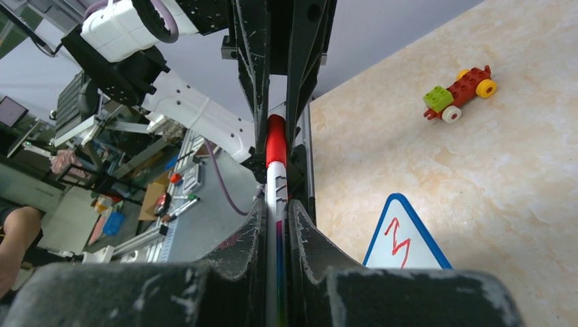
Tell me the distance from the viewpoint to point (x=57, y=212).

About 405.5 cm.

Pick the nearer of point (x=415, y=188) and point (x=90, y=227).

Point (x=415, y=188).

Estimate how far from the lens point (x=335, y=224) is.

About 52.3 cm.

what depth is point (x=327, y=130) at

About 67.9 cm.

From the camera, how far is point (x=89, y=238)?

About 372.8 cm.

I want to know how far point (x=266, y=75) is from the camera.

About 16.8 cm.

